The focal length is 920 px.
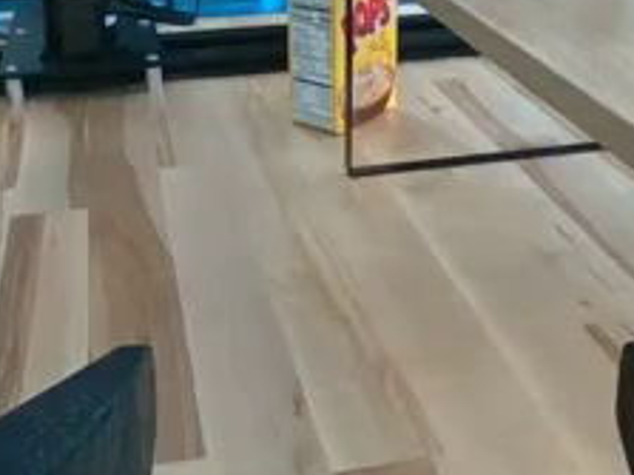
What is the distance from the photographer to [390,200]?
54.6cm

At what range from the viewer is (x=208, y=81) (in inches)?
29.41

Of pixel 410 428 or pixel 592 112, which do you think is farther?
pixel 410 428

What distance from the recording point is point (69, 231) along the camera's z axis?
517 millimetres

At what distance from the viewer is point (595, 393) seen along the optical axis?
38.3 cm

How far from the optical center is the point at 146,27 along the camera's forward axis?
76.7 cm

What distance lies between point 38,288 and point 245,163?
7.20 inches

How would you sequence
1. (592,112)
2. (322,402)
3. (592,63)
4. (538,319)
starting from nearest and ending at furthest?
(592,112) → (592,63) → (322,402) → (538,319)

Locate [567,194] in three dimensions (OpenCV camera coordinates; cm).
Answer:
(15.0, -2.6, 55.2)

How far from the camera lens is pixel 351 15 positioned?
58.1 cm

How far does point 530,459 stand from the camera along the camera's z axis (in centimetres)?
34.9

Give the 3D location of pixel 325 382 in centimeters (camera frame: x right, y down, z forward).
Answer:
(0.4, 6.2, 39.3)

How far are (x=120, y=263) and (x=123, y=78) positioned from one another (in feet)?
0.954

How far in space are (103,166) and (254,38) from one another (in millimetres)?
246

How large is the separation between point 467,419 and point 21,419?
0.304 metres

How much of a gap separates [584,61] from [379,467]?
0.164m

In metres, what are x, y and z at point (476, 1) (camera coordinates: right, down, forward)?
(0.064, -0.095, 0.369)

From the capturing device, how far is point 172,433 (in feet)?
1.193

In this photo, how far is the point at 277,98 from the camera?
704 millimetres

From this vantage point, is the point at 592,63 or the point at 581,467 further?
the point at 581,467

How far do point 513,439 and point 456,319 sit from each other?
8.6cm

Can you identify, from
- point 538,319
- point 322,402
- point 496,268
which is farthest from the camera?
point 496,268
